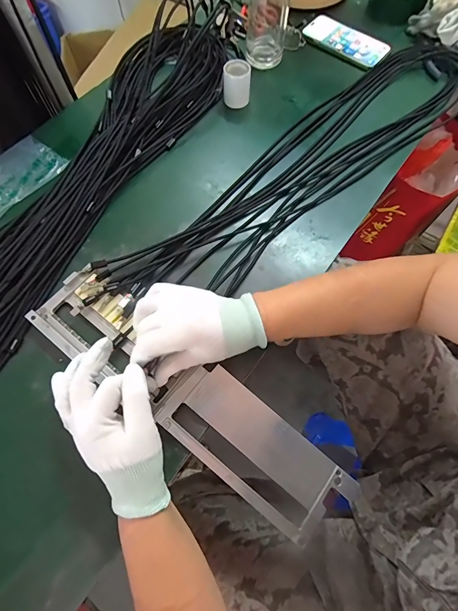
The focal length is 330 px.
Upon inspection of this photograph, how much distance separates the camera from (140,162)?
485 millimetres

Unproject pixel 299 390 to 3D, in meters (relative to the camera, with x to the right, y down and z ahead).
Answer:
(0.254, 0.303, 1.170)

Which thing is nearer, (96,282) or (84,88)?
(96,282)

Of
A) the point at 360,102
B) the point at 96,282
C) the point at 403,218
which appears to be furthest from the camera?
the point at 403,218

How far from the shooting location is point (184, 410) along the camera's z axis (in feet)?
1.150

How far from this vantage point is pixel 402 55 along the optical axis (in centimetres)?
57.9

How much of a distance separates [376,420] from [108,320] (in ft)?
1.210

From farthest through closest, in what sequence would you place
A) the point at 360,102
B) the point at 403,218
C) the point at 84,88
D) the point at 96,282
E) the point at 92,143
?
the point at 84,88 → the point at 403,218 → the point at 360,102 → the point at 92,143 → the point at 96,282

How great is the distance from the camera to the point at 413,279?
1.120ft

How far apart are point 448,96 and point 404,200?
17.6 cm

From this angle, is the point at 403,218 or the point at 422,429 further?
the point at 403,218

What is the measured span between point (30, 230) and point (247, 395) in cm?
35.0

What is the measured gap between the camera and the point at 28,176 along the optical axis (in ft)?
1.589

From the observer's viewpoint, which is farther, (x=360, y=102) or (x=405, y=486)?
(x=360, y=102)

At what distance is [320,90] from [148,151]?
0.314 metres

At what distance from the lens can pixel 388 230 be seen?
73.6cm

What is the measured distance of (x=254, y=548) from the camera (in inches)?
17.95

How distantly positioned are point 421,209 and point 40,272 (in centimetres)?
69.2

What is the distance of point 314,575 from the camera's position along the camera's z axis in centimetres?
42.5

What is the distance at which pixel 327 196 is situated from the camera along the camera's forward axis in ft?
1.564

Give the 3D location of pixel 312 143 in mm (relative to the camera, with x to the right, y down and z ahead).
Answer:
(132, -256, 518)

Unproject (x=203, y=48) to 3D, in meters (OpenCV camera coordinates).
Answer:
(-0.043, -0.434, 0.550)

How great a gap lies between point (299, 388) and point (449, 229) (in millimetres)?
705
